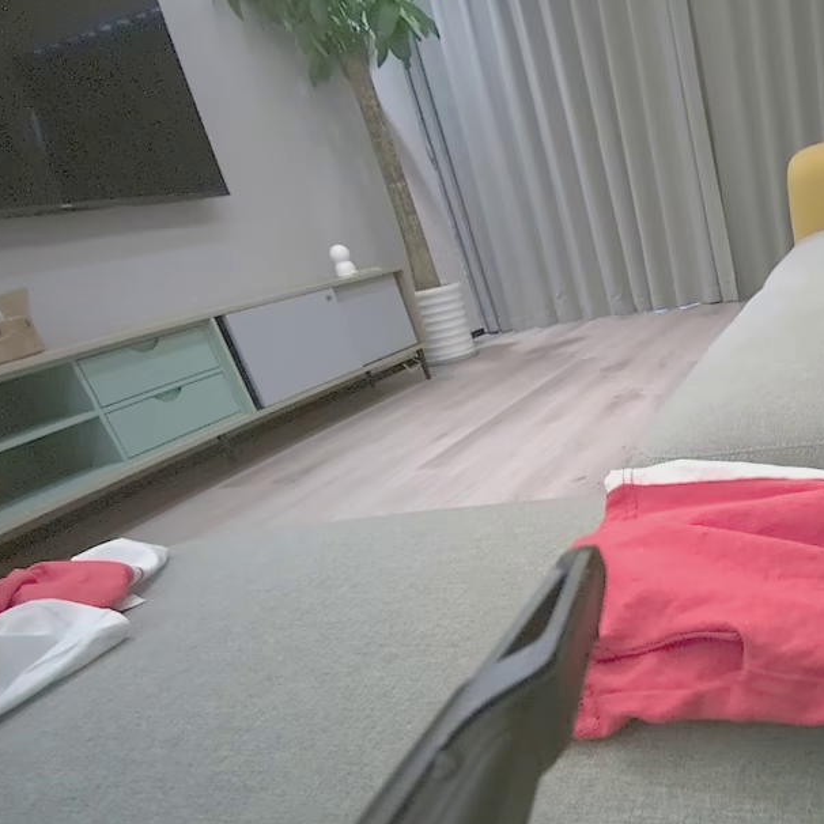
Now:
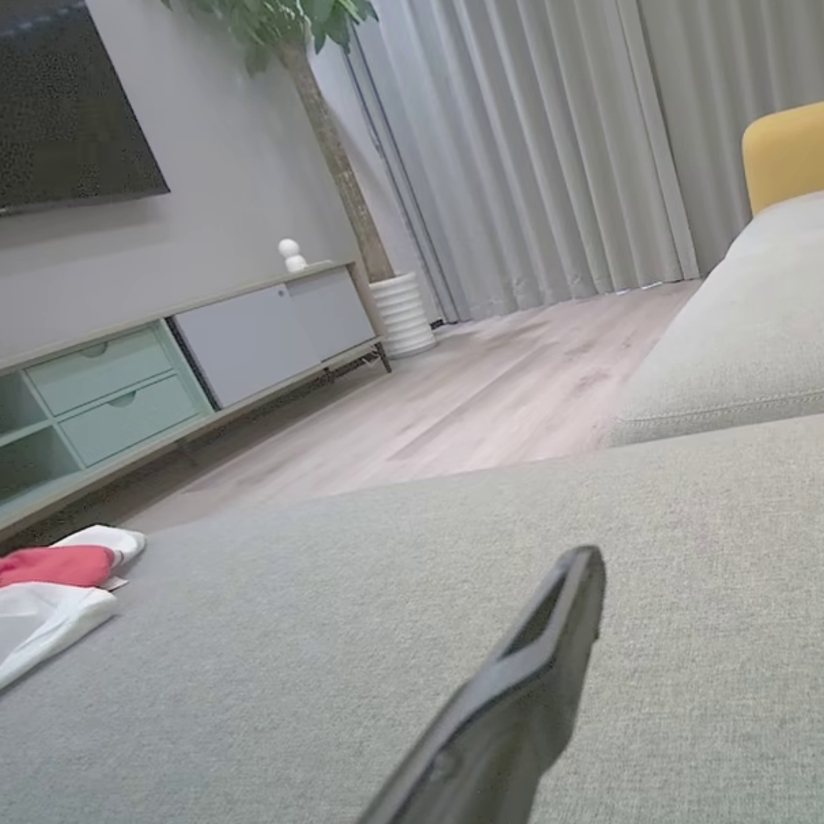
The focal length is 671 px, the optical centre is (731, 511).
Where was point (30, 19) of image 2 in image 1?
[110, 22]
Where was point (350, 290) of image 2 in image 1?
[395, 297]
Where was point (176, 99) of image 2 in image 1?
[241, 106]
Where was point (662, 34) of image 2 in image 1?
[715, 61]
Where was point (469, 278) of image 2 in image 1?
[513, 289]
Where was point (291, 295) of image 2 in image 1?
[339, 300]
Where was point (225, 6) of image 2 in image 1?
[293, 18]
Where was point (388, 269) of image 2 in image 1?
[434, 278]
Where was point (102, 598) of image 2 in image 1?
[116, 621]
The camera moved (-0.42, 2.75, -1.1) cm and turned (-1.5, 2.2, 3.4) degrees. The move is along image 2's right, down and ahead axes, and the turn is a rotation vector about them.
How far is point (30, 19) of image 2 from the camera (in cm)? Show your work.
Same point in image 1: (110, 22)
Lens distortion: too large to triangulate
Depth ≈ 187.4 cm
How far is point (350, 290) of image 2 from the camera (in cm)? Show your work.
Same point in image 1: (395, 297)
Lens distortion: small
Without the rotation = (395, 297) rotated by (1.5, -2.2, -3.4) degrees = (346, 295)
Disparity in y = 295 - 290 = 5 px, too small to triangulate
Depth ≈ 280.4 cm
